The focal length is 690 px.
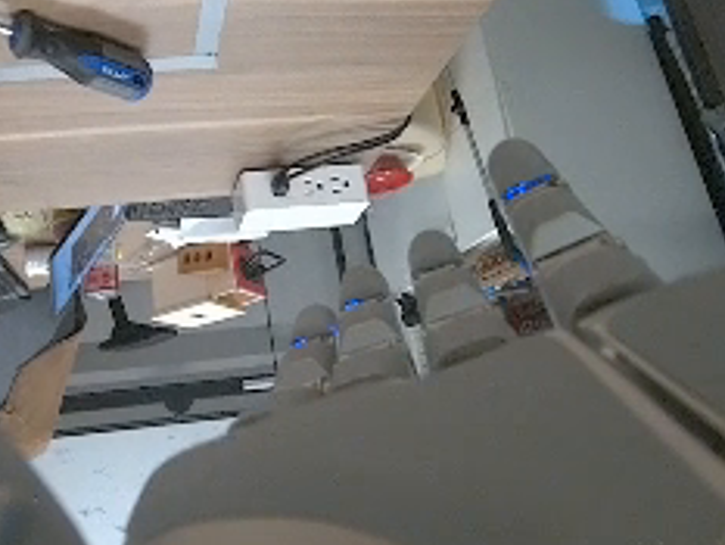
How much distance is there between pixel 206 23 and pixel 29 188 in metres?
0.305

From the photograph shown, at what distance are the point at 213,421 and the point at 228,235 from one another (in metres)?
1.064

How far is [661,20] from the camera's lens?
6.522 feet

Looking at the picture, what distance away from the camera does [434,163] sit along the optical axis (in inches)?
80.82

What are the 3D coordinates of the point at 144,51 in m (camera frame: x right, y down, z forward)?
(-0.167, -0.156, 0.495)

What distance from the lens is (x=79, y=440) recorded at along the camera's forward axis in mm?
2058

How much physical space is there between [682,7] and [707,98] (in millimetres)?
219

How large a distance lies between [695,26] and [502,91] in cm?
47.5

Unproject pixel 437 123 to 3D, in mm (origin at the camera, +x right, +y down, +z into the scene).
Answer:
(185, -387, 2002)

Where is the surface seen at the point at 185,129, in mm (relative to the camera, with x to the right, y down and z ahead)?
(-169, -124, 625)

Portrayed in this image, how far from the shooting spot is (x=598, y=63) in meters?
1.947

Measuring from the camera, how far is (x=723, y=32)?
1.833 metres

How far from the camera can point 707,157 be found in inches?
75.44

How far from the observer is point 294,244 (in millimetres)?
2494

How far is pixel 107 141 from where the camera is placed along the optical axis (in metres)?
0.607

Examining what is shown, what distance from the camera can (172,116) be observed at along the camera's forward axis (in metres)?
0.598

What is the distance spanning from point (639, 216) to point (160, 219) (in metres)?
1.209
